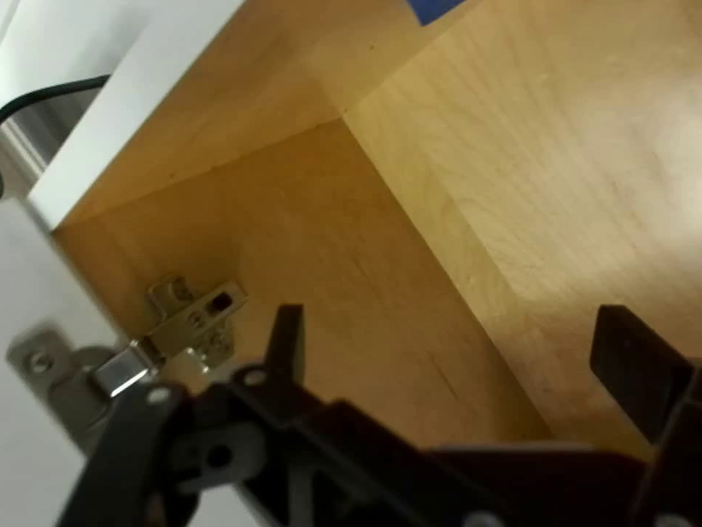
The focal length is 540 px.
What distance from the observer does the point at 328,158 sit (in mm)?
414

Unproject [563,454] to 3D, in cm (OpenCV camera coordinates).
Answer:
(3.7, 3.4, 9.4)

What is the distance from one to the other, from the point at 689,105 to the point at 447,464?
1.141ft

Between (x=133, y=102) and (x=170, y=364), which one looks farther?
(x=170, y=364)

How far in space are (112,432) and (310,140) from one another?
33.4 cm

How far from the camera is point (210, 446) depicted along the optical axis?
0.11 meters

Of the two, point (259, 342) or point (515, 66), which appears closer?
point (259, 342)

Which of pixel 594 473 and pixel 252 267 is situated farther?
pixel 252 267

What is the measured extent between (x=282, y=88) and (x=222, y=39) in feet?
0.32

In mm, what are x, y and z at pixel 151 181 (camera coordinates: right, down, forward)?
(-99, -40, 264)

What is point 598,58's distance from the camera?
0.35m

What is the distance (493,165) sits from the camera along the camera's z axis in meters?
0.41

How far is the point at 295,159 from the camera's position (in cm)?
38.3

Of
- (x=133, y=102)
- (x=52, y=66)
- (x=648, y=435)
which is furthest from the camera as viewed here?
(x=52, y=66)

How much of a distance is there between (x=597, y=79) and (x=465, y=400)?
0.811ft

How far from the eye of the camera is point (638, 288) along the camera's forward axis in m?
0.40

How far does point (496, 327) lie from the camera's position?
46.9 cm

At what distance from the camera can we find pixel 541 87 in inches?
14.75

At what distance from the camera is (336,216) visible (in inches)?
15.43

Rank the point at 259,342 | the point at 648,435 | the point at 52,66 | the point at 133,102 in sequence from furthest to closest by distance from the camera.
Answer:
the point at 52,66 > the point at 259,342 > the point at 133,102 > the point at 648,435

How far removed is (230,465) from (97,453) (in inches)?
1.26

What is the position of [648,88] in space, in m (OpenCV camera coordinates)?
(0.191, -0.112, 0.348)
